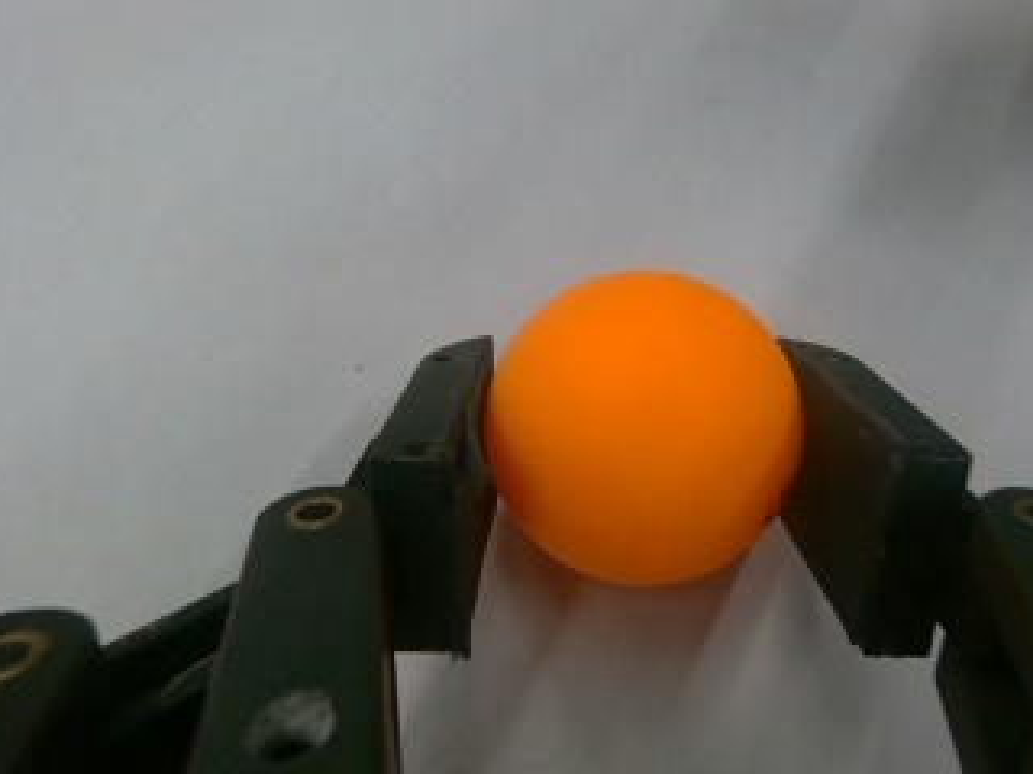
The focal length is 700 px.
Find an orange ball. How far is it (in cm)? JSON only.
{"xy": [644, 420], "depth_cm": 6.6}
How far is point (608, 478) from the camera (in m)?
0.067
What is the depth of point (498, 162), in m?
0.149
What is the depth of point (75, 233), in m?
0.135
